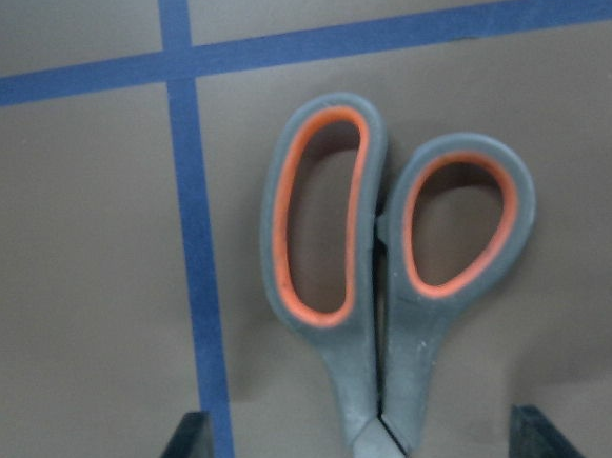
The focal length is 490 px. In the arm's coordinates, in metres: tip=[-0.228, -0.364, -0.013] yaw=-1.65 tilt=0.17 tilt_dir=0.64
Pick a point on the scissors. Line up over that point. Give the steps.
Scissors: at (363, 354)
Going straight down, the gripper lands at: (357, 420)
Error right in the picture ≈ 0.003 m
Error up in the picture ≈ 0.025 m
Picture right, in the arm's axes = (cos(yaw), sin(yaw)) = (cos(-1.65), sin(-1.65)) = (-0.079, -0.997)
Picture up, in the arm's axes = (-sin(yaw), cos(yaw)) = (0.997, -0.079)
Move = error right × picture right + error up × picture up = 0.003 × (-0.079, -0.997) + 0.025 × (0.997, -0.079) = (0.025, -0.005) m
Target = tip + move = (-0.228, -0.364) + (0.025, -0.005) = (-0.203, -0.369) m
Distance to move = √(0.025² + (-0.005)²) = 0.025 m
Lined up before the move (within 0.02 m)? 0.025 ≥ 0.02, so no
